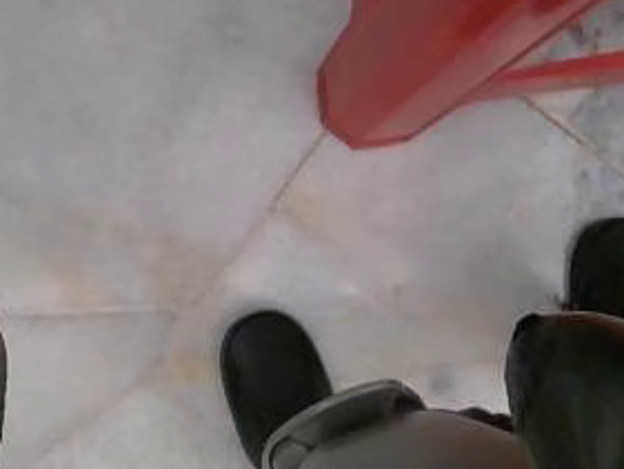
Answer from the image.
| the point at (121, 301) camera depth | 24.3 in |
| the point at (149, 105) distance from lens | 24.5 in |
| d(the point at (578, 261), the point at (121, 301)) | 12.6 in |
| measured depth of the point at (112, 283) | 24.2 in |
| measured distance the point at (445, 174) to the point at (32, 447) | 13.7 in |
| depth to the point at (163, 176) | 24.5 in |
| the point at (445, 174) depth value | 25.6 in |
